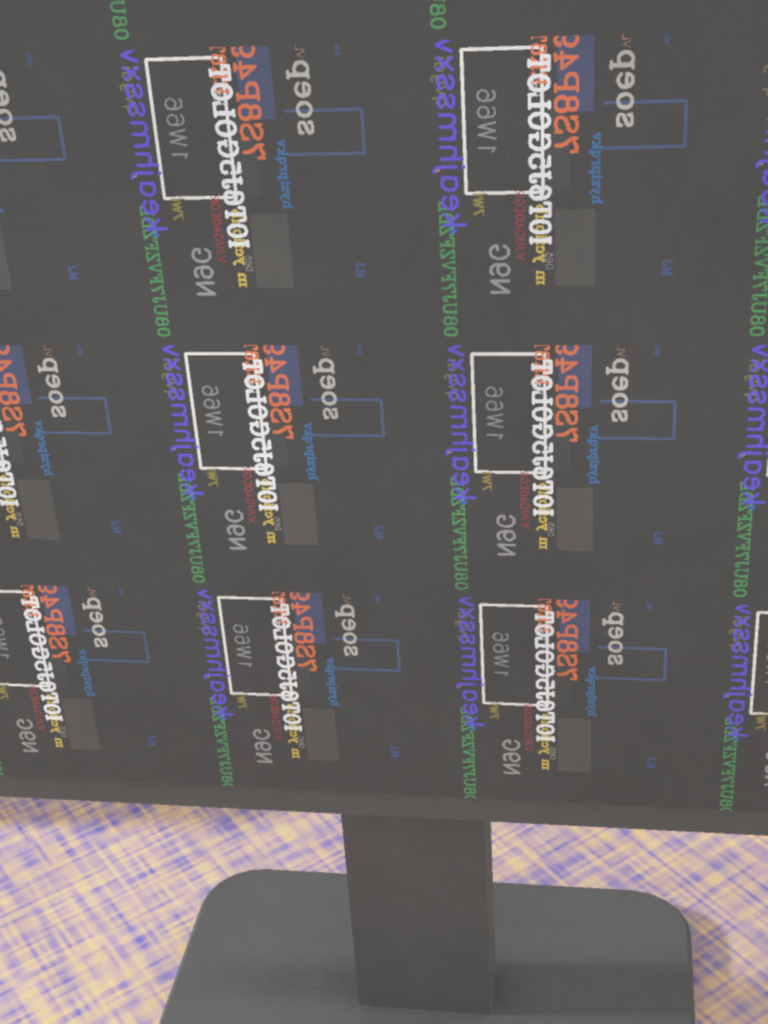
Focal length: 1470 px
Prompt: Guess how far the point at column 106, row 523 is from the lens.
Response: 50.2 cm.

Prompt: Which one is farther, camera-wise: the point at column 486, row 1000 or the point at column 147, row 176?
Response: The point at column 486, row 1000.

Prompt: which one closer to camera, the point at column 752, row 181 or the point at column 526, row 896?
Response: The point at column 752, row 181.

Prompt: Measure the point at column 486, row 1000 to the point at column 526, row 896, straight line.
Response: 7.1 cm.

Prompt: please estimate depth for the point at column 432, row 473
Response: 47.4 cm.

